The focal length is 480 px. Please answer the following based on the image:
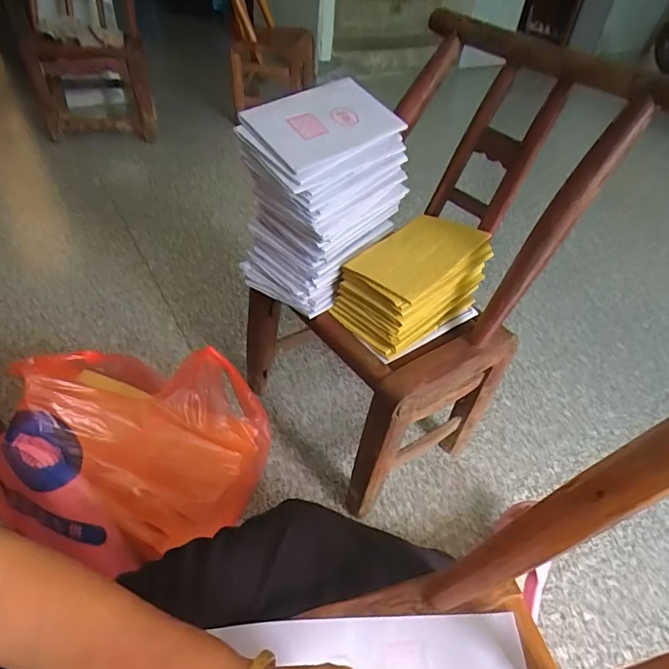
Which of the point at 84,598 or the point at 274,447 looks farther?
the point at 274,447

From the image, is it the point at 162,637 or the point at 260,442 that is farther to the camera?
the point at 260,442

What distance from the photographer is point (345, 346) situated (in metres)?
0.695

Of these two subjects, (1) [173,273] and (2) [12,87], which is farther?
(2) [12,87]

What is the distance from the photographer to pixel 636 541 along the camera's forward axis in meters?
0.863

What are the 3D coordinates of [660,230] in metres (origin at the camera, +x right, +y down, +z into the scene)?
(1.182, -0.378, 1.773)

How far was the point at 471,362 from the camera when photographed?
686 mm

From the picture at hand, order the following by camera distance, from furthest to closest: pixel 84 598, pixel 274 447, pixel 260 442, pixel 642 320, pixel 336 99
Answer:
pixel 642 320 > pixel 274 447 > pixel 260 442 > pixel 336 99 > pixel 84 598

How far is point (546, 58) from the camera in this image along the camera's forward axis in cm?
74.6

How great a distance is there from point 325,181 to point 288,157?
5.8cm

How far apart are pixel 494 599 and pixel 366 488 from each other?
1.060ft

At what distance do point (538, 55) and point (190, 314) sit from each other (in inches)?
34.48

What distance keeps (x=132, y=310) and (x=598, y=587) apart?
3.610 ft

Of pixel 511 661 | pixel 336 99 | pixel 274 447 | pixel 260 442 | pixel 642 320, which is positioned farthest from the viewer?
pixel 642 320

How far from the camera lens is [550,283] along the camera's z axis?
4.815 ft

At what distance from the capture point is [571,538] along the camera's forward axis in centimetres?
35.1

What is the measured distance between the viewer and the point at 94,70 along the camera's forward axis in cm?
165.5

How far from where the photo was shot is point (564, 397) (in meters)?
1.054

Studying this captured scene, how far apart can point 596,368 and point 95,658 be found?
3.738 ft

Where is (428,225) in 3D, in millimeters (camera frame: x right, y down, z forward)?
(153, -178, 790)

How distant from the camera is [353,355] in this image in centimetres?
69.0

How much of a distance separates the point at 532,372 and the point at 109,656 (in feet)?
3.391

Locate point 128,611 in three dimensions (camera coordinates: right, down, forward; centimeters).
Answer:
(-13.5, 18.1, 30.7)
